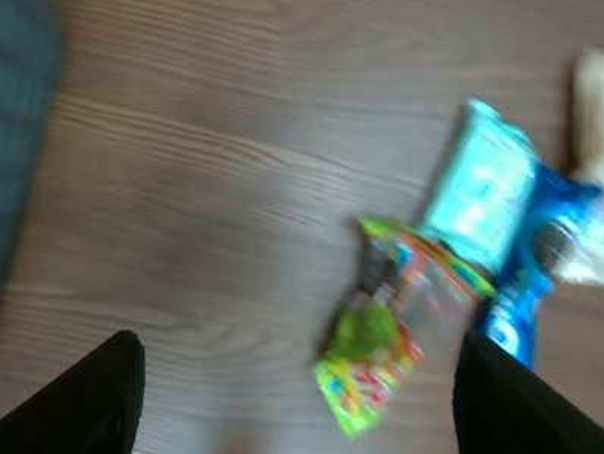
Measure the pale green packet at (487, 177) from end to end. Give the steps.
Actual size ≈ 11.6 cm
Opposite edges: (458, 253), (509, 124)
Size in the image = √((509 - 458)² + (253 - 124)²) = 139 px
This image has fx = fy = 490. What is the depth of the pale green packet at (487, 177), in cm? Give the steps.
Distance = focal length × actual size / size in the image = 490 × 11.6 / 139 = 40.9 cm
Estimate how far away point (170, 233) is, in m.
0.422
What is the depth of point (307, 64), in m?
0.434
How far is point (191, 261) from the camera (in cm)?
42.3
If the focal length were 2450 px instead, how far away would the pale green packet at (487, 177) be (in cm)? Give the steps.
Distance = focal length × actual size / size in the image = 2450 × 11.6 / 139 = 204.5 cm
